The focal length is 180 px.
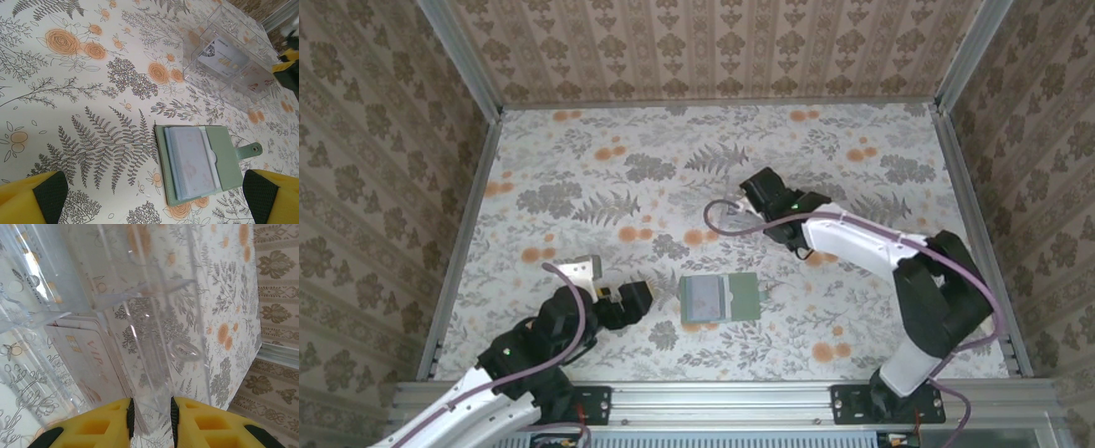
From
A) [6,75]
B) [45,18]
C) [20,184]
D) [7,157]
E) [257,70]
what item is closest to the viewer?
[20,184]

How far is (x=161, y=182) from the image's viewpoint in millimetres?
229

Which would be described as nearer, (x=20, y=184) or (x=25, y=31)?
(x=20, y=184)

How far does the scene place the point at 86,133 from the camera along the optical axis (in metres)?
0.202

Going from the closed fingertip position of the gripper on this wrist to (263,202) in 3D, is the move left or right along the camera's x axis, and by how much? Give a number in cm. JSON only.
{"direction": "right", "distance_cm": 4.7}

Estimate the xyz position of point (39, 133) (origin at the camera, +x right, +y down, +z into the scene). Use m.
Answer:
(-0.110, 0.021, 0.178)

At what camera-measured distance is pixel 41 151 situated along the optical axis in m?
0.173

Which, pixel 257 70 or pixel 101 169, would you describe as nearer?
pixel 101 169

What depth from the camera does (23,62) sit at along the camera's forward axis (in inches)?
7.68

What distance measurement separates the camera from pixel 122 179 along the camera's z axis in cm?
20.4

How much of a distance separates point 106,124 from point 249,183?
16.8cm

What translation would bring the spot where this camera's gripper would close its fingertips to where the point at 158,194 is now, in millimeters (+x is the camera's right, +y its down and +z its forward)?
(7, 66, 127)

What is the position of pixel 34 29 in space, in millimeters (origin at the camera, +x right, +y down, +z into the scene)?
(-140, -99, 216)

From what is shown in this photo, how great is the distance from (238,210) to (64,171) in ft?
0.864

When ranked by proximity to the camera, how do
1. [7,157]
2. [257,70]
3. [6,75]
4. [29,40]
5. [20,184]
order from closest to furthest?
[20,184] → [7,157] → [6,75] → [29,40] → [257,70]

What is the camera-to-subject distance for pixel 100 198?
0.185 metres

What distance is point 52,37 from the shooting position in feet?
0.738

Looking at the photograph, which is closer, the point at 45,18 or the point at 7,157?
the point at 7,157

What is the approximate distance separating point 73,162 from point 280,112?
0.562m

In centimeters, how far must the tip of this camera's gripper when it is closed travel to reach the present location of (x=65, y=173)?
12.2

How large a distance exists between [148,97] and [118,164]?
0.109 m

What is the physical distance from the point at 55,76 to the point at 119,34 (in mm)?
131

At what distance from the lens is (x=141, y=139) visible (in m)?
0.237

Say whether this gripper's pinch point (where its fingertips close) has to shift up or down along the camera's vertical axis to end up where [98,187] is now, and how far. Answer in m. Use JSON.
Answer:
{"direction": "down", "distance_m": 0.044}

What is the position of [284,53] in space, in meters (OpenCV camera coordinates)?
(0.244, -0.108, 0.329)

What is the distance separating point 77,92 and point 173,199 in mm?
174

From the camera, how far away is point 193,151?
262 mm
